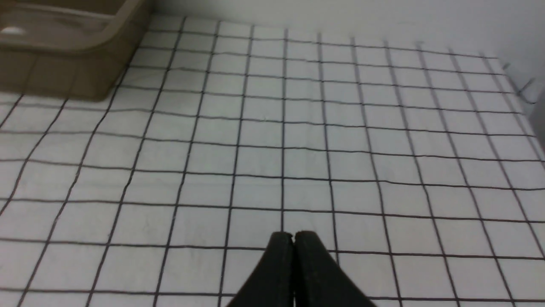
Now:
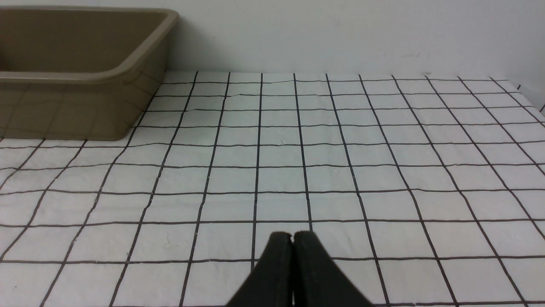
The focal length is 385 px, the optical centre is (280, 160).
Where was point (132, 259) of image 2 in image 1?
[112, 241]
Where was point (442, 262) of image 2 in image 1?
[394, 257]
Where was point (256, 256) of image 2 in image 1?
[230, 245]
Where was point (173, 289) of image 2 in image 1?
[151, 273]
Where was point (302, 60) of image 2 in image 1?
[292, 18]
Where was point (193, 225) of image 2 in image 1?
[171, 208]
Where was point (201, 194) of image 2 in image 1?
[180, 173]
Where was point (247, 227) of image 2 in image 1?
[223, 213]
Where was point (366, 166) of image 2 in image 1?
[342, 152]
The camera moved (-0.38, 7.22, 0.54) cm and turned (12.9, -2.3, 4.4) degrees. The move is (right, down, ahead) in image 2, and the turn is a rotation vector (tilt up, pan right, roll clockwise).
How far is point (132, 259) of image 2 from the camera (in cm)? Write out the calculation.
Same point in image 1: (112, 241)
Lens distortion: small
Corrected for the turn = (112, 241) rotated by (-12.9, 2.3, -4.4) degrees = (128, 349)
Parallax in y = 349 - 259 = 90 px
Pixels from centre = 349 - 160 = 189 px
Depth = (focal length × move down - pixels from centre × move ahead) / parallax = (385 × 7.22 - 189 × 0.54) / 90 = (2779.7 - 102.06) / 90 = 2677.64 / 90 = 29.8 cm
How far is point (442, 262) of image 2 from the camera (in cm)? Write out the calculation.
Same point in image 1: (394, 257)
Lens distortion: small
Corrected for the turn = (394, 257) rotated by (-12.9, 2.3, -4.4) degrees = (433, 348)
Parallax in y = 348 - 262 = 86 px
Pixels from centre = 348 - 160 = 188 px
Depth = (focal length × move down - pixels from centre × move ahead) / parallax = (385 × 7.22 - 188 × 0.54) / 86 = (2779.7 - 101.52) / 86 = 2678.18 / 86 = 31.1 cm
